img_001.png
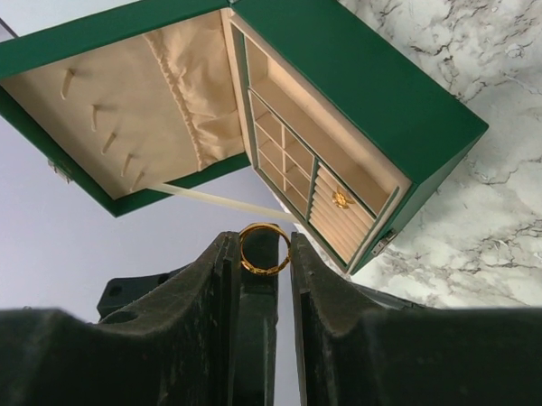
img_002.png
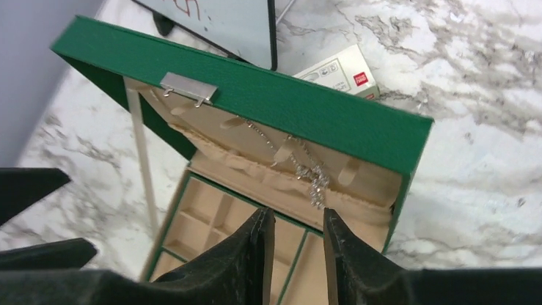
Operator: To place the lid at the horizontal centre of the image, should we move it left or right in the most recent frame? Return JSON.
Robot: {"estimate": "left"}
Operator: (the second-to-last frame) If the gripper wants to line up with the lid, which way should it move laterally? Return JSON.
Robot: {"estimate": "left"}
